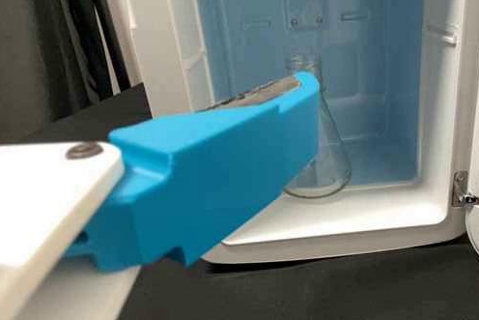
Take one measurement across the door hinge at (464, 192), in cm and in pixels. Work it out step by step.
Actual size ≈ 2.9 cm
Endpoints: (464, 171), (464, 205)
Size in the image = 205 - 171 = 34 px
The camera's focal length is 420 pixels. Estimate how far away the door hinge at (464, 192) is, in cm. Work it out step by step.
Distance = focal length · actual size / size in the image = 420 · 2.9 / 34 = 35.8 cm
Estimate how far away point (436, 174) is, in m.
0.398
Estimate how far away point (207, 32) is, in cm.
43.6
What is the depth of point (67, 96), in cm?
115.6
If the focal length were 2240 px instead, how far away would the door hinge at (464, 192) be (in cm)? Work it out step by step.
Distance = focal length · actual size / size in the image = 2240 · 2.9 / 34 = 191.1 cm
